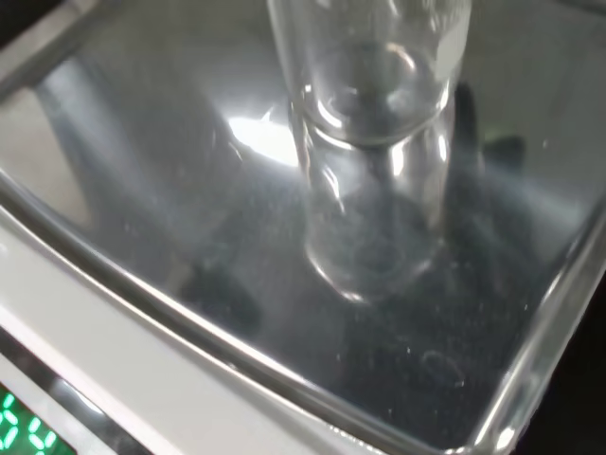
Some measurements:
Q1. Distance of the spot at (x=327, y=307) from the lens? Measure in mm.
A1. 138

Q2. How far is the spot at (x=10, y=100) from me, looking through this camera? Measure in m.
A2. 0.185

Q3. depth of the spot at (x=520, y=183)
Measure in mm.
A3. 151

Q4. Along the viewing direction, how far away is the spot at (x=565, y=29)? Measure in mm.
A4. 179

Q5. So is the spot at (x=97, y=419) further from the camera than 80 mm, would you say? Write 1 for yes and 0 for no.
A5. 1

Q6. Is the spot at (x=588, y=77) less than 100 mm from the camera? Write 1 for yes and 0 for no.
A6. 0

